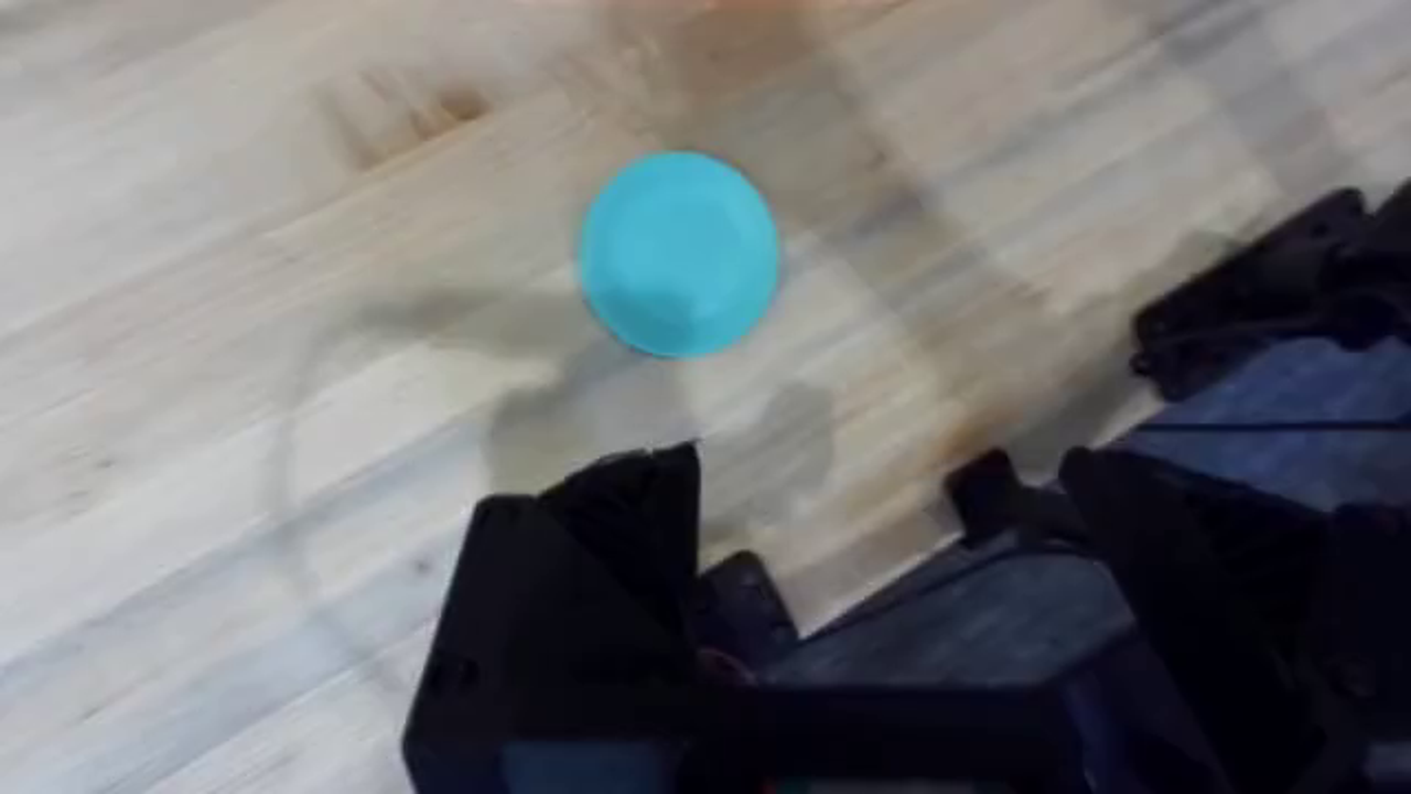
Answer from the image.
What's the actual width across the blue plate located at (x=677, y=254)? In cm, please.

11.4 cm

